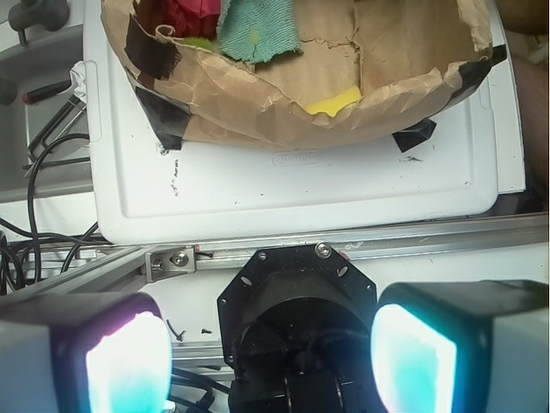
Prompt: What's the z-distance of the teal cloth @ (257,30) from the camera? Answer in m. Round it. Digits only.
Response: 0.26

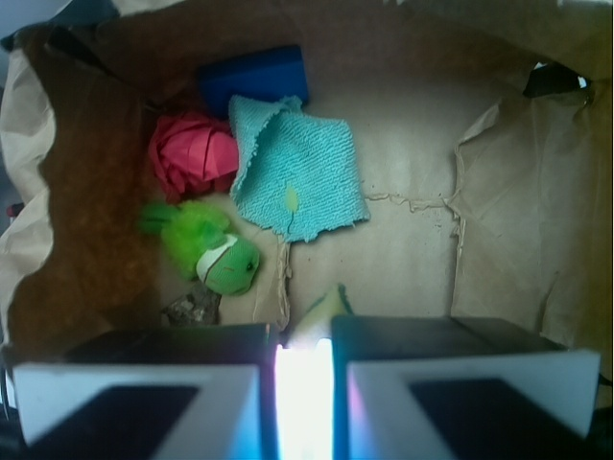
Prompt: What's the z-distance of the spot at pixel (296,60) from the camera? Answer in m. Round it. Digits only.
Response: 0.16

